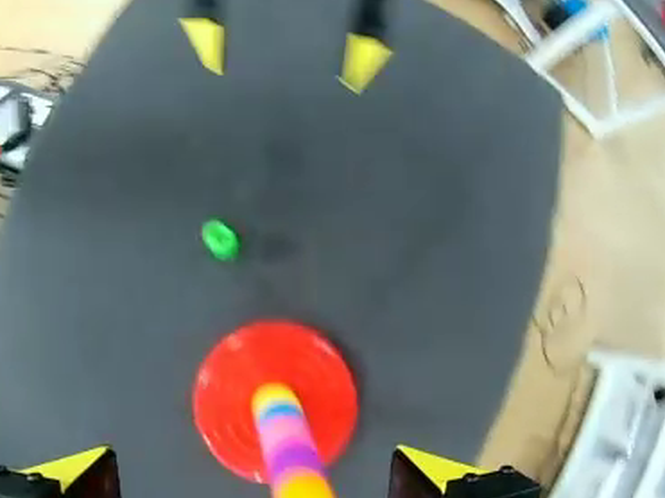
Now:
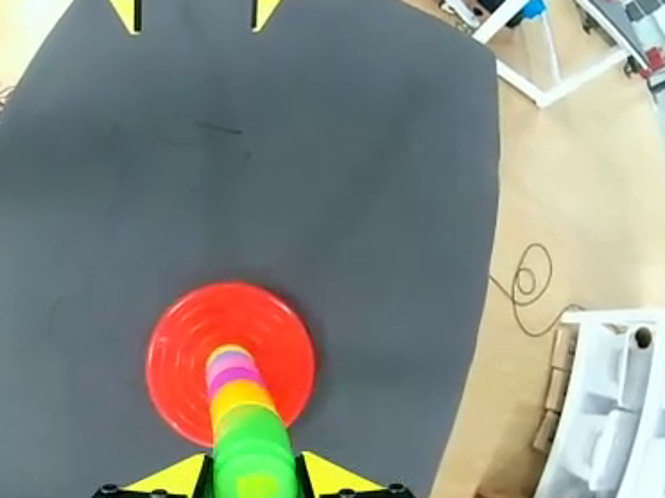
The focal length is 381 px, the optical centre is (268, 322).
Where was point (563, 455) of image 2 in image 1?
[565, 495]
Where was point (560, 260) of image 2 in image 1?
[593, 295]
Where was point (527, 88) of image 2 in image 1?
[583, 116]
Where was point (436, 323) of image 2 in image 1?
[472, 376]
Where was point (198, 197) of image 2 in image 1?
[258, 231]
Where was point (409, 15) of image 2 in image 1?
[483, 45]
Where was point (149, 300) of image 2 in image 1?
[201, 329]
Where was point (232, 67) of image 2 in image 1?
[302, 90]
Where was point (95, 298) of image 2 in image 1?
[147, 321]
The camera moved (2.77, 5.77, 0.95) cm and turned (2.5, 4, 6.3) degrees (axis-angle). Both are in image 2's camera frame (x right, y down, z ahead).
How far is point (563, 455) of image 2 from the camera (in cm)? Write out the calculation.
Same point in image 1: (565, 495)
Lens distortion: too large to triangulate
Depth: about 113.8 cm
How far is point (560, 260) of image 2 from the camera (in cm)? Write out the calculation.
Same point in image 1: (593, 295)
Lens distortion: too large to triangulate
Depth: about 126.4 cm
